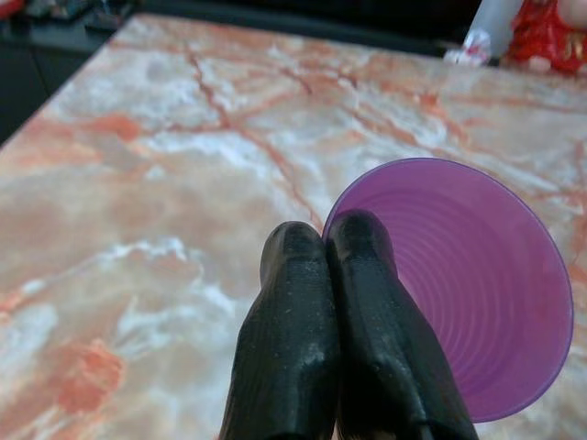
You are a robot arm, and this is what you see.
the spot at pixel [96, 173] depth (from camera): 34 cm.
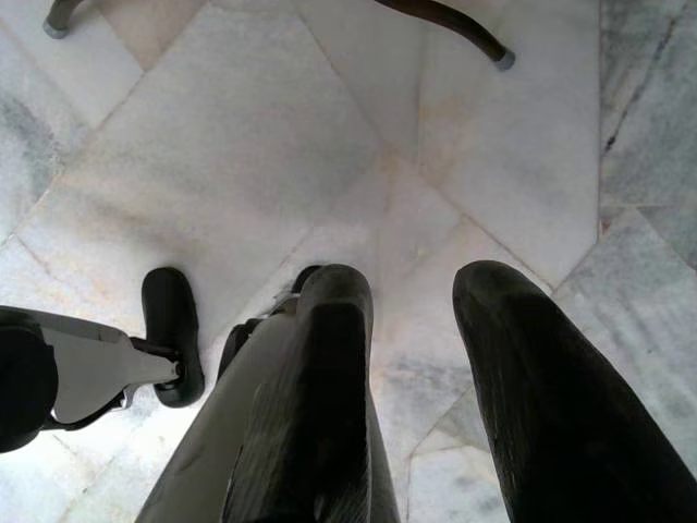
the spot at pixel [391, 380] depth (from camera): 64 cm.
